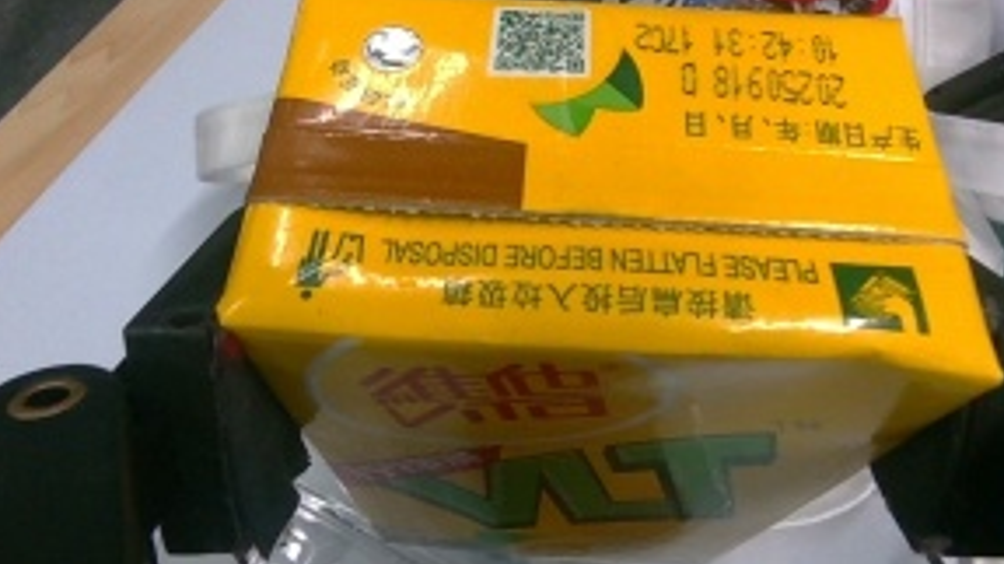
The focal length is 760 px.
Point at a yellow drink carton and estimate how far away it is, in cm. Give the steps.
Location: (599, 303)
Opposite edges: (234, 261), (978, 301)
Apparent span = sqrt((978 - 234)**2 + (301 - 261)**2) = 745 px
Physical span ~ 6.5 cm
Depth = focal length * physical span / apparent span = 760 * 6.5 / 745 = 6.6 cm
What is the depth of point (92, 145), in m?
0.37
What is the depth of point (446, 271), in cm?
6.5
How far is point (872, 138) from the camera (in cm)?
7.3
